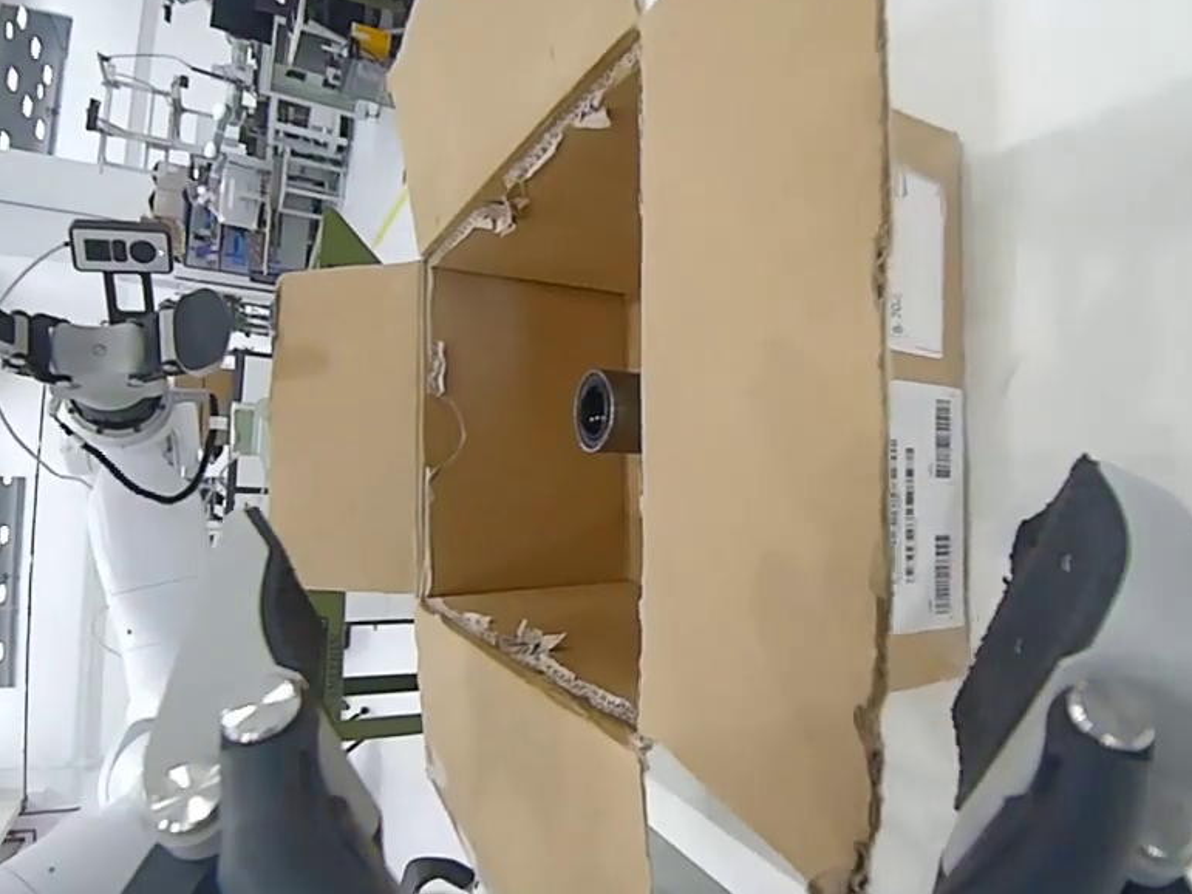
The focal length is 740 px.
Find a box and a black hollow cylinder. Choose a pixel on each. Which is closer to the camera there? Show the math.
Box: pixel (660, 194), depth ≈ 21.1 cm
Black hollow cylinder: pixel (605, 398), depth ≈ 45.3 cm
Comparison: 21.1 < 45.3
Answer: box
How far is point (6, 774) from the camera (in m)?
5.753
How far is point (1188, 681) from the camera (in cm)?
7.5
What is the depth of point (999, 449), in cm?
30.3
